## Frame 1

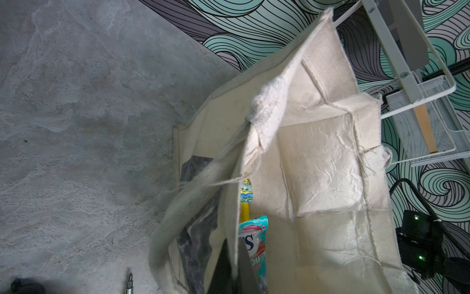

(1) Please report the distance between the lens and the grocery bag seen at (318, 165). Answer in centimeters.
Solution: 27.4 centimetres
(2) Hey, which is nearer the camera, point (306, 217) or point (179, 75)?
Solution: point (306, 217)
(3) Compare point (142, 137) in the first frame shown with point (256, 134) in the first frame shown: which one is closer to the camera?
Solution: point (256, 134) in the first frame shown
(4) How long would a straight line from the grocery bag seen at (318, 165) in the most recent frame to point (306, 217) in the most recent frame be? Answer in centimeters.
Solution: 10.1 centimetres
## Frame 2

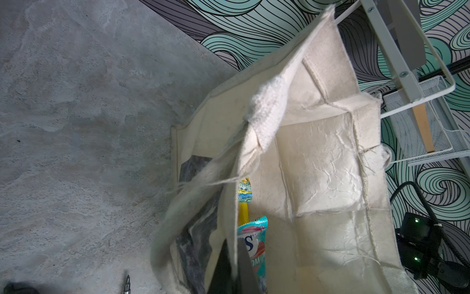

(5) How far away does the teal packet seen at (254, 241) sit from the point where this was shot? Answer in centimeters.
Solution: 26.3 centimetres
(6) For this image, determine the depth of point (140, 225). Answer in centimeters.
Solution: 26.2 centimetres
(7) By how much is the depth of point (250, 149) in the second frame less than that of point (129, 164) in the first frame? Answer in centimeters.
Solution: 19.9 centimetres
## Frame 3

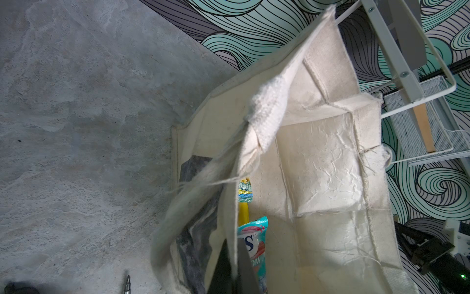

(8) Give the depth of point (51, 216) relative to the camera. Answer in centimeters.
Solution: 20.7 centimetres
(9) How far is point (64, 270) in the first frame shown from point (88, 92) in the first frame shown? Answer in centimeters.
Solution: 24.2 centimetres
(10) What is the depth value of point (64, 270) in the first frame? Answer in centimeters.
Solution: 20.3 centimetres
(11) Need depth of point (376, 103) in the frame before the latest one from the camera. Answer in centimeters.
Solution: 19.2 centimetres
